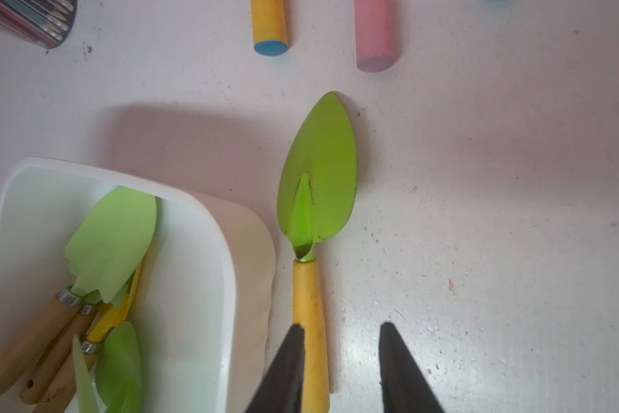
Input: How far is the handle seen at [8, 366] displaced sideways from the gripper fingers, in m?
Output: For the handle seen at [8, 366]: 0.276 meters to the left.
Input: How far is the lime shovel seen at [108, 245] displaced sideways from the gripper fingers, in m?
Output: For the lime shovel seen at [108, 245]: 0.211 meters to the left.
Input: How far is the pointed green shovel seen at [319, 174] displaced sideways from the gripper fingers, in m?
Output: For the pointed green shovel seen at [319, 174]: 0.016 meters to the left.
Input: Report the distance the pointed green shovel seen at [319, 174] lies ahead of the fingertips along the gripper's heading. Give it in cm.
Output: That'd be 10.6 centimeters.
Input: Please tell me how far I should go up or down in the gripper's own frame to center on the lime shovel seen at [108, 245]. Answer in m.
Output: For the arm to point straight at the lime shovel seen at [108, 245], its up/down shift in the gripper's own frame is 0.074 meters down.
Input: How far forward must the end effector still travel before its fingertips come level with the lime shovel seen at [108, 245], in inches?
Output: Close to 5.4 inches.
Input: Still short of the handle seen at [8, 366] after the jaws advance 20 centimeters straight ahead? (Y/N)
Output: N
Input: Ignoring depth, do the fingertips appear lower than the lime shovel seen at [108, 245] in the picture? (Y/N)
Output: Y.
